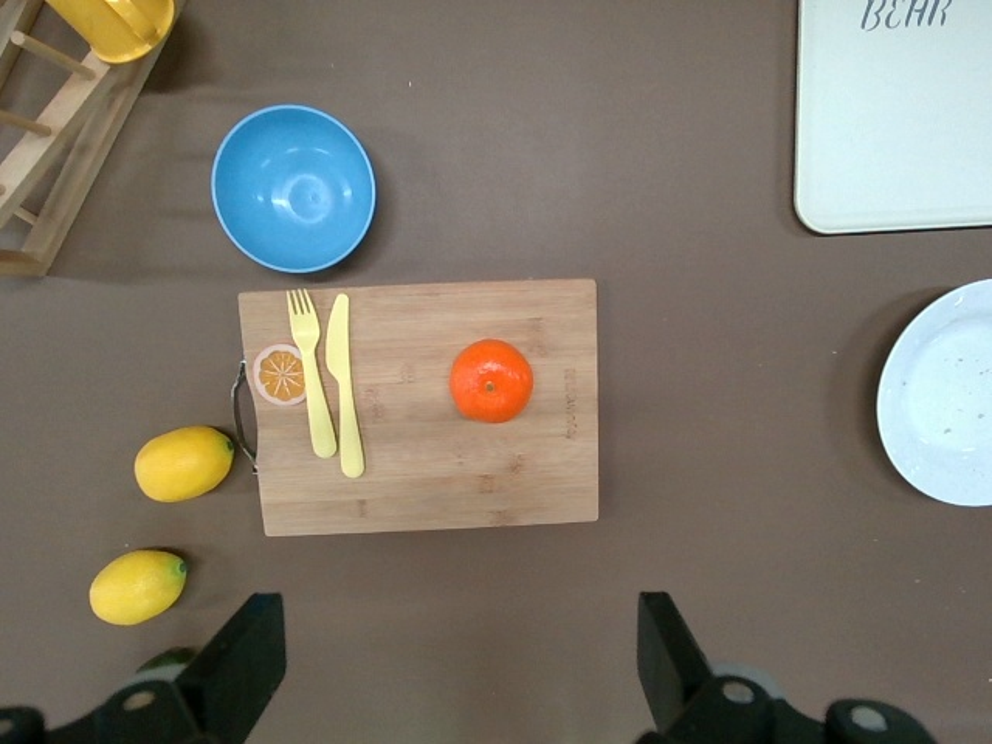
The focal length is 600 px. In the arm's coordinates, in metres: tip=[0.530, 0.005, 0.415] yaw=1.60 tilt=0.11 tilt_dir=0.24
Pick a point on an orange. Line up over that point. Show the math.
Orange: pixel (490, 380)
Spot straight below the gripper: (478, 370)
Offset right in the image ≈ 0.010 m
Offset up in the image ≈ -0.008 m
Image right, in the arm's axes = (cos(yaw), sin(yaw)) = (cos(1.60), sin(1.60)) = (-0.029, 1.000)
Image up, in the arm's axes = (-sin(yaw), cos(yaw)) = (-1.000, -0.029)
Move = offset right · image right + offset up · image up = 0.010 · (-0.029, 1.000) + (-0.008) · (-1.000, -0.029) = (0.008, 0.010) m
New position = tip + move = (0.530, 0.005) + (0.008, 0.010) = (0.538, 0.015) m
Distance to move = √(0.008² + 0.010²) = 0.013 m
Lined up before moving (within 0.02 m)? 0.013 < 0.02, so yes
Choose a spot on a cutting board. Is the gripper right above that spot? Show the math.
Cutting board: pixel (442, 471)
Spot straight below the gripper: (478, 370)
Offset right in the image ≈ -0.038 m
Offset up in the image ≈ -0.108 m
Image right, in the arm's axes = (cos(yaw), sin(yaw)) = (cos(1.60), sin(1.60)) = (-0.029, 1.000)
Image up, in the arm's axes = (-sin(yaw), cos(yaw)) = (-1.000, -0.029)
Move = offset right · image right + offset up · image up = -0.038 · (-0.029, 1.000) + (-0.108) · (-1.000, -0.029) = (0.109, -0.035) m
New position = tip + move = (0.530, 0.005) + (0.109, -0.035) = (0.639, -0.030) m
Distance to move = √(0.109² + (-0.035)²) = 0.114 m
Lined up (within 0.02 m)? 0.114 ≥ 0.02, so no
